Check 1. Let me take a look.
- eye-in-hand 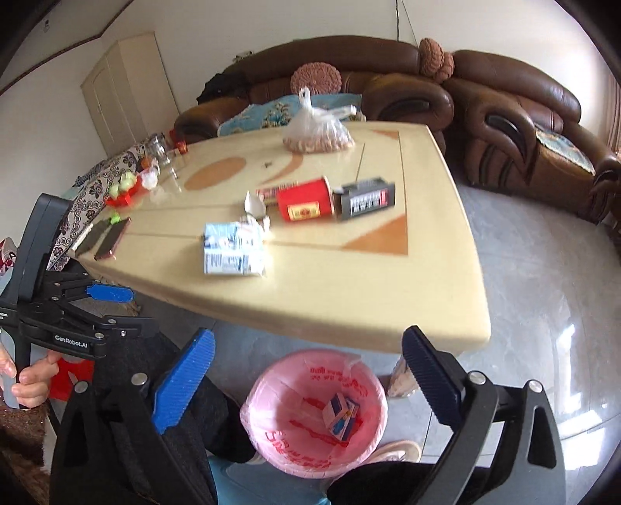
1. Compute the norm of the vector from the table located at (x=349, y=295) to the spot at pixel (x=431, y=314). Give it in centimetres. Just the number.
10
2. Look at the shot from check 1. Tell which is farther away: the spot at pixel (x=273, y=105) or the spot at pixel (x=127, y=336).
spot at pixel (x=273, y=105)
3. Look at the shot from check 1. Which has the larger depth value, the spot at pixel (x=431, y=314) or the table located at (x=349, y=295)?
table located at (x=349, y=295)
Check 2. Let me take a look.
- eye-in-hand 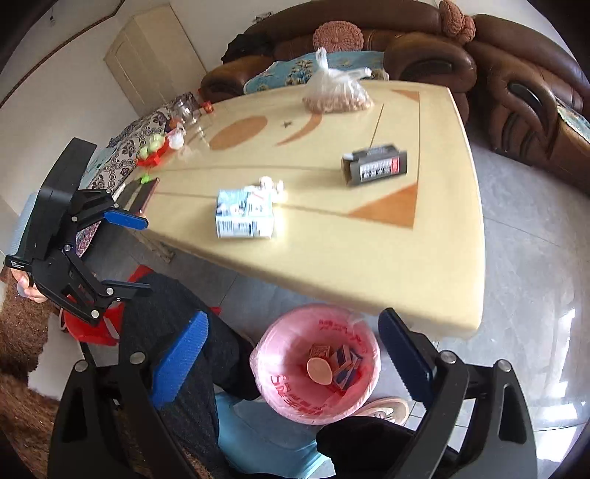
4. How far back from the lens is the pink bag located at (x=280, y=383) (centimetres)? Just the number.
46
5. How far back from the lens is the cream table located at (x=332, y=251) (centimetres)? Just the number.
30
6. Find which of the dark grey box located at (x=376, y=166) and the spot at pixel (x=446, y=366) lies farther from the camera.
dark grey box located at (x=376, y=166)
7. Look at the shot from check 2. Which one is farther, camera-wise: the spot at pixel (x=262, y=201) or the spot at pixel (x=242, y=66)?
spot at pixel (x=242, y=66)
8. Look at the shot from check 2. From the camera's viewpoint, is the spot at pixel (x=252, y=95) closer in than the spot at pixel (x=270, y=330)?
no
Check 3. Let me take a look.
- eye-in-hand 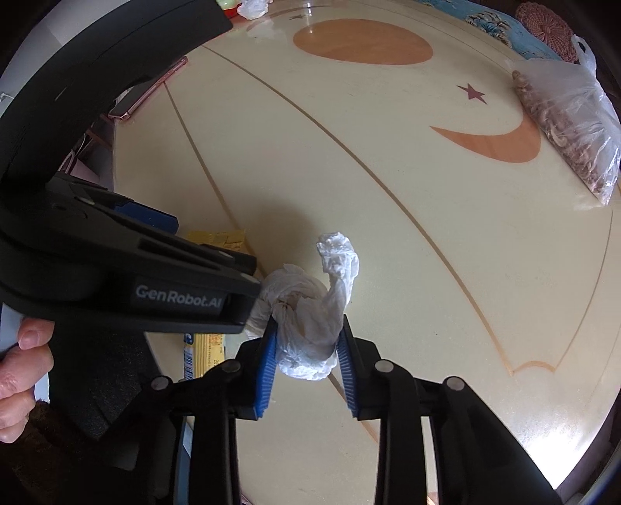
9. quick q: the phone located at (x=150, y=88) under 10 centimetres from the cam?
no
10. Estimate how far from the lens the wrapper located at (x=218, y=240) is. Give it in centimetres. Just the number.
14
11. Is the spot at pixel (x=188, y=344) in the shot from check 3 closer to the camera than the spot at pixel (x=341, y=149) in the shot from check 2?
yes
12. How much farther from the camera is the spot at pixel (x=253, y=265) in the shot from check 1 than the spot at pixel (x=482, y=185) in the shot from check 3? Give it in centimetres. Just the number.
18
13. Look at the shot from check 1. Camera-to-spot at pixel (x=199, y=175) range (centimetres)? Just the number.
65
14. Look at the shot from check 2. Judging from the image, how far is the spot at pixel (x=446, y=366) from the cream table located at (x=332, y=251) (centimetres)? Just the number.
25
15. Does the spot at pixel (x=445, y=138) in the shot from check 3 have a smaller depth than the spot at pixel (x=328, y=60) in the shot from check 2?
yes
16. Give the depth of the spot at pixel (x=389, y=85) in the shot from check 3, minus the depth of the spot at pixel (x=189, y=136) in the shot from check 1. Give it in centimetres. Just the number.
-128
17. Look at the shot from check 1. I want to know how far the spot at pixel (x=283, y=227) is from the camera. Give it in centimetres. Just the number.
40
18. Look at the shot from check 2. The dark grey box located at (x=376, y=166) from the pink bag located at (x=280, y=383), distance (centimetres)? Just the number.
49
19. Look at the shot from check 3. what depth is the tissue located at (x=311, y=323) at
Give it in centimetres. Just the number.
10
